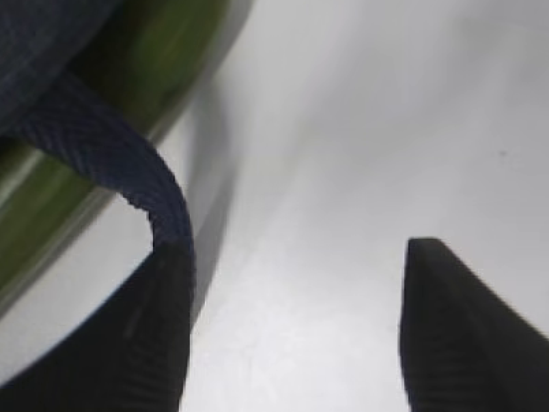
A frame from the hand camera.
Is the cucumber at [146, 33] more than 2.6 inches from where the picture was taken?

yes

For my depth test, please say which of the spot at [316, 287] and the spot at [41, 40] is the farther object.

the spot at [316, 287]

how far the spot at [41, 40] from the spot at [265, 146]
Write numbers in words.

three inches

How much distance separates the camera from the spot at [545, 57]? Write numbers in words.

seven inches

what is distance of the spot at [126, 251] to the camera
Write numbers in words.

eight inches

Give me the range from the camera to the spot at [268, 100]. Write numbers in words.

eight inches

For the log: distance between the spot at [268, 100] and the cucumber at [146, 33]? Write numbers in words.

two inches

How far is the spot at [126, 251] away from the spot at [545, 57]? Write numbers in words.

five inches

